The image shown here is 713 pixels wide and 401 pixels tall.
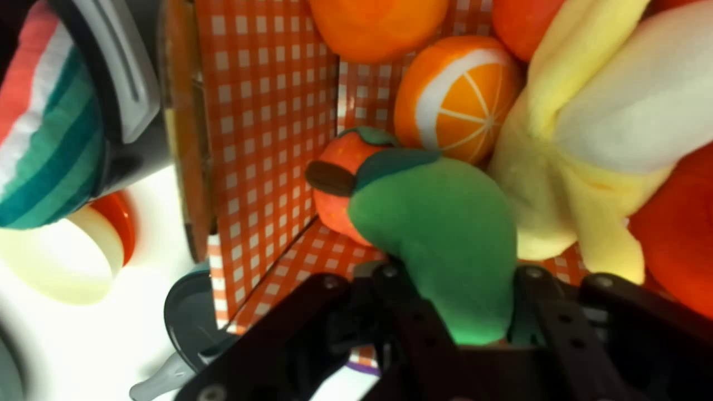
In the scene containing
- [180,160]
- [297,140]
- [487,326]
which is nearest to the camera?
[180,160]

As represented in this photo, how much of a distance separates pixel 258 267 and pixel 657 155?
151 mm

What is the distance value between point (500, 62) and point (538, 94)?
0.024m

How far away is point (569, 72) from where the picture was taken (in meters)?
0.126

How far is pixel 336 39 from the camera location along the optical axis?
162 millimetres

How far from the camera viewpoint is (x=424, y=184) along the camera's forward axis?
5.21 inches

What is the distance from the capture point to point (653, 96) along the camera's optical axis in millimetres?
115

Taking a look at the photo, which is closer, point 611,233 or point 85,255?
point 611,233

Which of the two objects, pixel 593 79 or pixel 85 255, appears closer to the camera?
pixel 593 79

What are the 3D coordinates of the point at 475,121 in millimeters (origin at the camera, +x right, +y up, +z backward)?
(44, 30, -153)

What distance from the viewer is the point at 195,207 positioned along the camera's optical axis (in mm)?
120

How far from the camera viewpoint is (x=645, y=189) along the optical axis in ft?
0.456

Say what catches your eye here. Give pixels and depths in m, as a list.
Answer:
- strawberry (337,211): 0.186 m
- banana (557,195): 0.144 m

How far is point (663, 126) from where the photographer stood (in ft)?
0.379

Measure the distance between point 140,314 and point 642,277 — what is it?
1.101 feet

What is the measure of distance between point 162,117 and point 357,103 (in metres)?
0.089

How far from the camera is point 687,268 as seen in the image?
0.474 feet

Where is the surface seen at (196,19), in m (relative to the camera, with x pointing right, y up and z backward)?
(-0.048, 0.054, -0.120)
